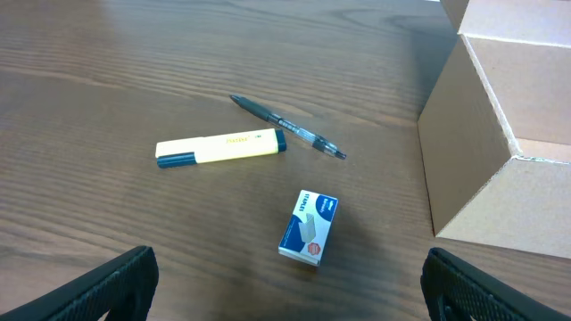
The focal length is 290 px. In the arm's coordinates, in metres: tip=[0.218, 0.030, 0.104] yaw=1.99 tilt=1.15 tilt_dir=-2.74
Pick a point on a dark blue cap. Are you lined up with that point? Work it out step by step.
Dark blue cap: pixel (179, 160)
Spot straight below the gripper: below the image
Gap right in the image ≈ -0.091 m
Gap up in the image ≈ 0.129 m
Image right, in the arm's axes = (cos(yaw), sin(yaw)) = (cos(1.99), sin(1.99)) = (-0.407, 0.913)
Image up, in the arm's axes = (-sin(yaw), cos(yaw)) = (-0.913, -0.407)
Move = gap right * image right + gap up * image up = -0.091 * (-0.407, 0.913) + 0.129 * (-0.913, -0.407) = (-0.081, -0.136) m
New position = tip + move = (0.218, 0.030) + (-0.081, -0.136) = (0.137, -0.106) m
Length of the move = sqrt((-0.081)^2 + (-0.136)^2) = 0.158 m
Lined up (within 0.02 m)? 0.158 >= 0.02, so no
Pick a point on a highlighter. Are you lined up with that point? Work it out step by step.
Highlighter: pixel (238, 145)
Spot straight below the gripper: below the image
Gap right in the image ≈ -0.040 m
Gap up in the image ≈ 0.145 m
Image right, in the arm's axes = (cos(yaw), sin(yaw)) = (cos(1.99), sin(1.99)) = (-0.407, 0.913)
Image up, in the arm's axes = (-sin(yaw), cos(yaw)) = (-0.913, -0.407)
Move = gap right * image right + gap up * image up = -0.040 * (-0.407, 0.913) + 0.145 * (-0.913, -0.407) = (-0.116, -0.096) m
New position = tip + move = (0.218, 0.030) + (-0.116, -0.096) = (0.102, -0.066) m
Length of the move = sqrt((-0.116)^2 + (-0.096)^2) = 0.151 m
Lined up (within 0.02 m)? 0.151 >= 0.02, so no
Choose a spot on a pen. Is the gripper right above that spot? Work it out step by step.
Pen: pixel (319, 143)
Spot straight below the gripper: below the image
Gap right in the image ≈ 0.035 m
Gap up in the image ≈ 0.157 m
Image right, in the arm's axes = (cos(yaw), sin(yaw)) = (cos(1.99), sin(1.99)) = (-0.407, 0.913)
Image up, in the arm's axes = (-sin(yaw), cos(yaw)) = (-0.913, -0.407)
Move = gap right * image right + gap up * image up = 0.035 * (-0.407, 0.913) + 0.157 * (-0.913, -0.407) = (-0.158, -0.032) m
New position = tip + move = (0.218, 0.030) + (-0.158, -0.032) = (0.060, -0.002) m
Length of the move = sqrt((-0.158)^2 + (-0.032)^2) = 0.161 m
Lined up (within 0.02 m)? 0.161 >= 0.02, so no
